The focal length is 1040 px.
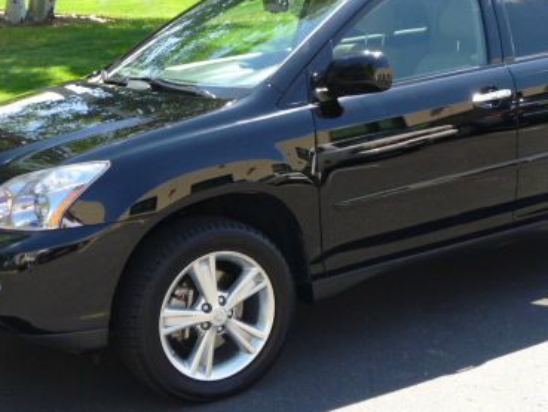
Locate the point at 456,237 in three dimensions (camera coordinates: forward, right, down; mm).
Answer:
(4826, 844, 144)

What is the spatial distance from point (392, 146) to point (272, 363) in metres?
1.05

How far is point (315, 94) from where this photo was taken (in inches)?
171

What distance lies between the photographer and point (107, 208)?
12.5 ft

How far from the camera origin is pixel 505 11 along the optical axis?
502 centimetres

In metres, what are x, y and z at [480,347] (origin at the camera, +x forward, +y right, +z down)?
(4.68, 0.92, 0.63)

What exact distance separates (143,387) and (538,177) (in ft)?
6.98

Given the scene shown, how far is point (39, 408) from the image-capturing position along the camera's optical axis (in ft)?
13.7

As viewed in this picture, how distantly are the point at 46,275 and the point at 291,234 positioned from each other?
1.08 meters

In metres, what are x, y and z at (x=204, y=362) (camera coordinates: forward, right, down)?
(4.12, -0.27, 0.61)

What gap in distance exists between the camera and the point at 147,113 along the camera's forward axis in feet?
14.1

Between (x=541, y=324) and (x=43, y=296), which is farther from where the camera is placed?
(x=541, y=324)

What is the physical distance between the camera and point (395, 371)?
14.6 feet

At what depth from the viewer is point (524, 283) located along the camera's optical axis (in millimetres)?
5579

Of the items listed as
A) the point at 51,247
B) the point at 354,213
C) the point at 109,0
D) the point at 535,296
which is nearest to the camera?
the point at 51,247

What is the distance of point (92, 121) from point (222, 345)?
41.6 inches

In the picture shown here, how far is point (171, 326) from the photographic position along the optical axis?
13.1 feet

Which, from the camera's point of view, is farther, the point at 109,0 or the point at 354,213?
the point at 109,0

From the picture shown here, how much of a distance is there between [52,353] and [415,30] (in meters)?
2.20

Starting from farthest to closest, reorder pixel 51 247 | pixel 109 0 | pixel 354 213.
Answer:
1. pixel 109 0
2. pixel 354 213
3. pixel 51 247

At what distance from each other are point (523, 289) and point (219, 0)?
2195mm

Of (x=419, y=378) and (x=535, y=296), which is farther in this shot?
(x=535, y=296)

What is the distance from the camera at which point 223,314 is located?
162 inches
